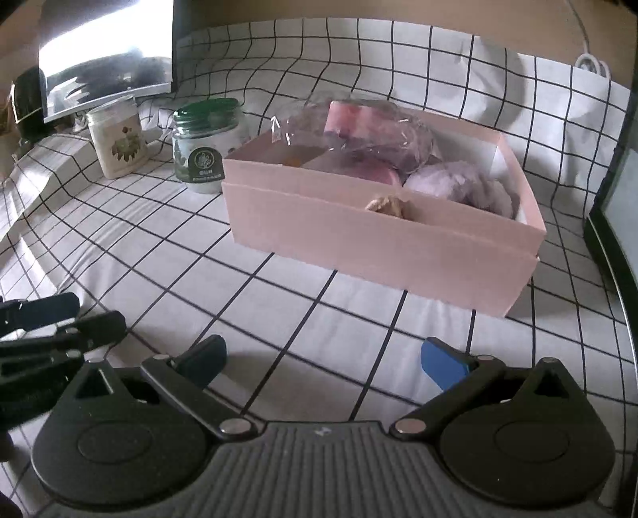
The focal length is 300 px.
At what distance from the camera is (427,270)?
16.7cm

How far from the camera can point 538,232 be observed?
12.3 cm

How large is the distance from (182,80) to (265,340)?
48.2cm

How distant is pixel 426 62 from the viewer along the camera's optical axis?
263 millimetres

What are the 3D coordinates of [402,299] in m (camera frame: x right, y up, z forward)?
(0.049, -0.017, 0.180)

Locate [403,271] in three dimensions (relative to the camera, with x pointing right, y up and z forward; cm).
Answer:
(4.8, 0.0, 17.5)

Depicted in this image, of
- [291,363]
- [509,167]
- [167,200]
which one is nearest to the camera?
[291,363]

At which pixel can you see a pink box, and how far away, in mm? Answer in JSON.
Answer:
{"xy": [383, 243], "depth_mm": 166}

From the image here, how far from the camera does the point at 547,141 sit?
241mm

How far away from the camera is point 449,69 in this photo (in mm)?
254

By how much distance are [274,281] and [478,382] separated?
142 millimetres

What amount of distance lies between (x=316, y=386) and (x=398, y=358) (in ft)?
0.151

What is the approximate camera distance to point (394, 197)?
14.6 cm

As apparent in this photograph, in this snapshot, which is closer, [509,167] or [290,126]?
[290,126]

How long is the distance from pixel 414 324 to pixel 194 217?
199mm

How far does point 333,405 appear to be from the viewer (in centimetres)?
13.4

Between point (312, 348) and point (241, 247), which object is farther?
point (241, 247)

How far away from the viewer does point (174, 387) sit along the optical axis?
0.069 metres
